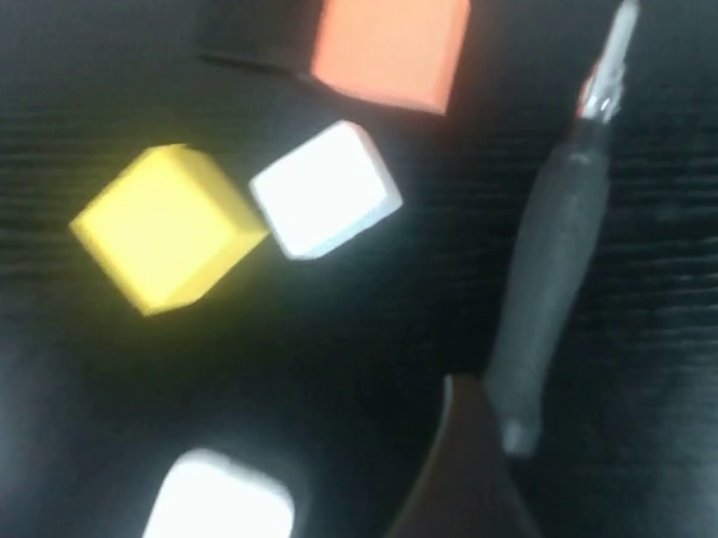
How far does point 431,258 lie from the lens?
0.781 feet

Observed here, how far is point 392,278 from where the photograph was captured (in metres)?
0.236

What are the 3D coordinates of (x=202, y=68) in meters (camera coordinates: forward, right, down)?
(0.253, -0.051, -0.065)

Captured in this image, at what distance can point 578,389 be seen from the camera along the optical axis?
0.744ft

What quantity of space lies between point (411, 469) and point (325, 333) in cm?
5.0

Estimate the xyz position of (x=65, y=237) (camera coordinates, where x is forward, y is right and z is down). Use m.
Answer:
(0.254, -0.096, -0.010)

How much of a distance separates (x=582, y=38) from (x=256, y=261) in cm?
11.9

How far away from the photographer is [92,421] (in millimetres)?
251

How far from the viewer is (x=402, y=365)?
238 millimetres

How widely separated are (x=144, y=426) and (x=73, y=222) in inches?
2.79

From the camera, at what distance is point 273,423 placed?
0.803ft

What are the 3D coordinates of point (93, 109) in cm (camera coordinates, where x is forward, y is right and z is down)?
(25.9, -8.8, -5.3)

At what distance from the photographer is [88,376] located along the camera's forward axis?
253 millimetres

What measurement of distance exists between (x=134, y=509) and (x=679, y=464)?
17.0 cm

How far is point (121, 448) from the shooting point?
25.0 cm

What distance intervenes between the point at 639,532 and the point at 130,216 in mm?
172

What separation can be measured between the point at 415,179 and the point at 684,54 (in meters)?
0.084

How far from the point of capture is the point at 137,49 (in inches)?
10.16
